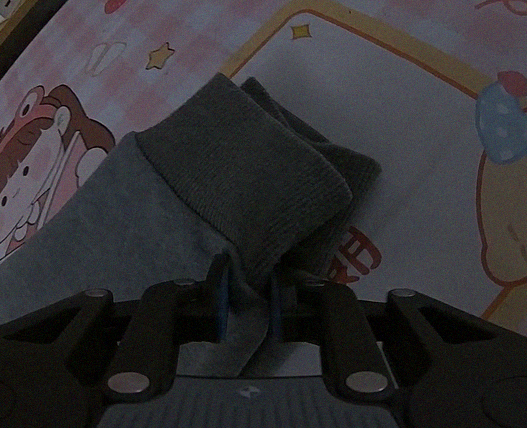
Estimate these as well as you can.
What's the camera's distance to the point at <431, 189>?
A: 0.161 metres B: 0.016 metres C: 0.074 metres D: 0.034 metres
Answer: A
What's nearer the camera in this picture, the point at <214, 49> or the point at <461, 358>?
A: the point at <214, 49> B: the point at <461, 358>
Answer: B
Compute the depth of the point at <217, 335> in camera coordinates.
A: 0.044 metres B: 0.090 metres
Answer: B
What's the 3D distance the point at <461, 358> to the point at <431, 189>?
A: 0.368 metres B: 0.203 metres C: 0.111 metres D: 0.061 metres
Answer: C
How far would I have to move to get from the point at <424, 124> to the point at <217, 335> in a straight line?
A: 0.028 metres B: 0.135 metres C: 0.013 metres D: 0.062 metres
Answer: B
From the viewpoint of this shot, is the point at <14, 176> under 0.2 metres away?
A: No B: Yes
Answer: A
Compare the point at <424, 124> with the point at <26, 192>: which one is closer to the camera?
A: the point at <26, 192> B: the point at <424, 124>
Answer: B
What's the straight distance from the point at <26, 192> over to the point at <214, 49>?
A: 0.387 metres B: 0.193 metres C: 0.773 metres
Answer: B
